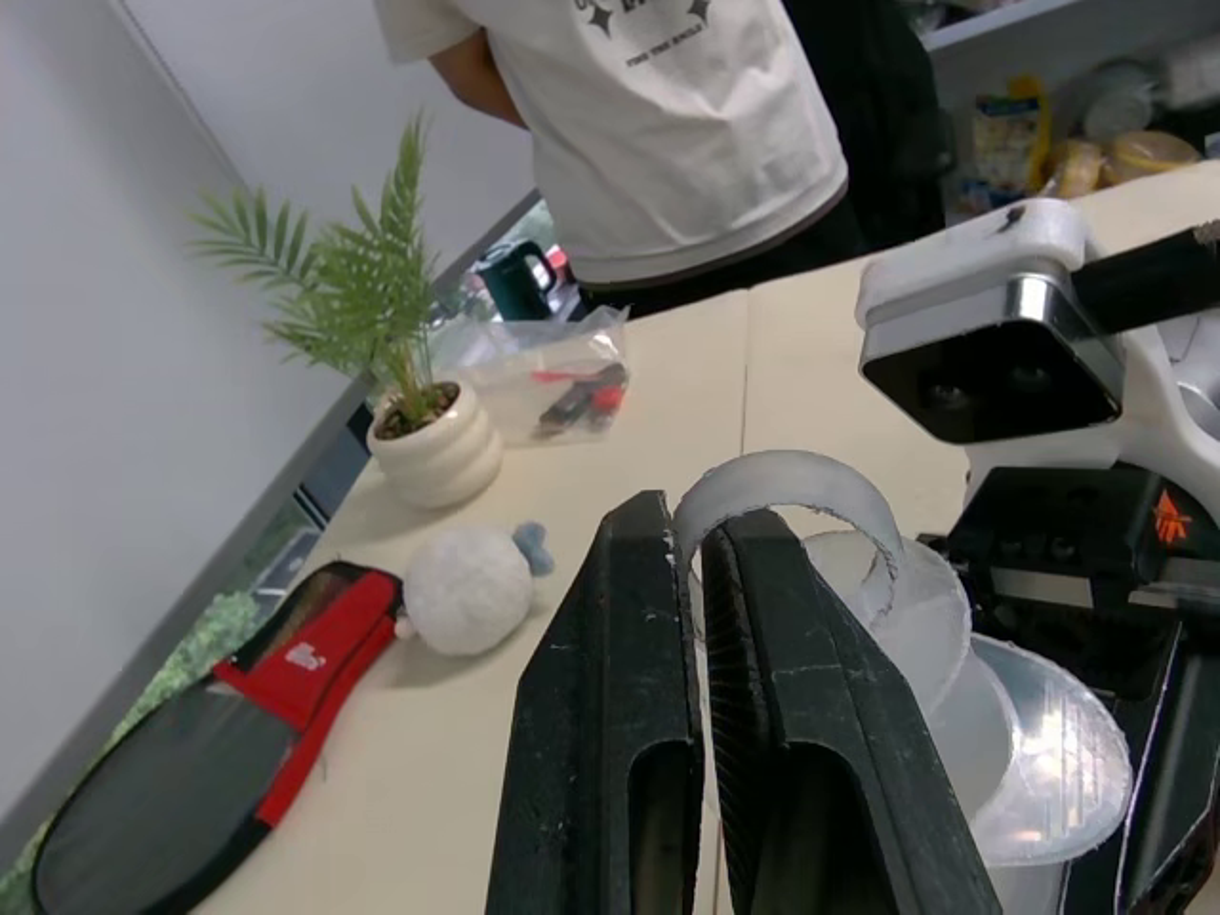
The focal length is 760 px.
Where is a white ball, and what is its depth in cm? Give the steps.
Position in the image: (467, 589)
Edge pixels: (414, 625), (521, 554)
Size in the image = sqrt((521 - 414)^2 + (625 - 554)^2) = 128 px
True size: about 7.5 cm
Depth = focal length * true size / size in the image = 760 * 7.5 / 128 = 44.5 cm
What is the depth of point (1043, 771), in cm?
9.7
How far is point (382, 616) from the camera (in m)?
0.502
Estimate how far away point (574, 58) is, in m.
0.803
